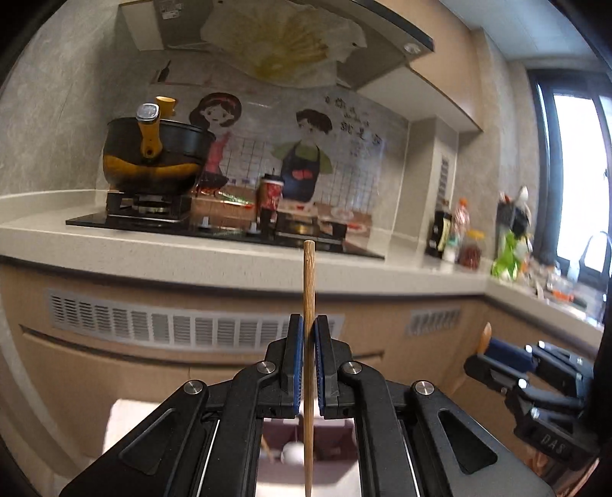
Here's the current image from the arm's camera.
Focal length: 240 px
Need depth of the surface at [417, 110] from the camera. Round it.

about 87 centimetres

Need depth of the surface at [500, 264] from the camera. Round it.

about 78 centimetres

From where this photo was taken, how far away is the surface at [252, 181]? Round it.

about 84 centimetres

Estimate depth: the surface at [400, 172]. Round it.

about 107 centimetres

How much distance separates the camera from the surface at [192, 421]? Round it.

about 5 centimetres

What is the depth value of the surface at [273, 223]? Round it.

about 69 centimetres

